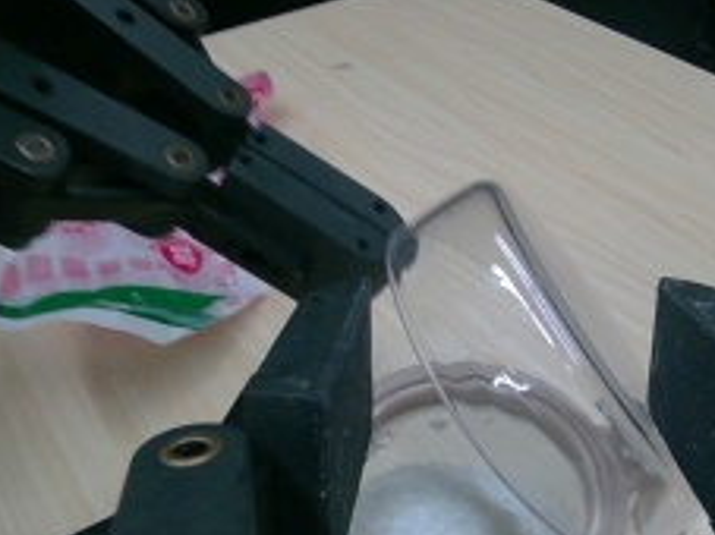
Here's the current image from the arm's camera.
Question: Which lies at the greater depth: the spot at pixel (388, 174) or the spot at pixel (631, 80)?
Answer: the spot at pixel (631, 80)

Question: The spot at pixel (26, 410) is how far from the spot at pixel (388, 174)? (Unit: cm) No need to be exact.
Answer: 22 cm

Question: Using depth, how far is the spot at pixel (395, 243) from the spot at pixel (596, 202)? (Unit: cm) No need to be exact.
Answer: 28 cm

Question: Next, the distance between the spot at pixel (165, 420) and the spot at pixel (297, 256). (Unit: cm) No need to be exact.
Answer: 18 cm

Question: Which would the camera see as farther away: the spot at pixel (596, 202) or the spot at pixel (297, 256)?
Answer: the spot at pixel (596, 202)

Question: is the spot at pixel (395, 243) more distant from the lens than the spot at pixel (165, 420)
Reply YES or NO.
Answer: NO

Question: In this picture, how far from the camera is the spot at pixel (26, 410)? (Unit: cm) No need to be exact.
Answer: 30 cm

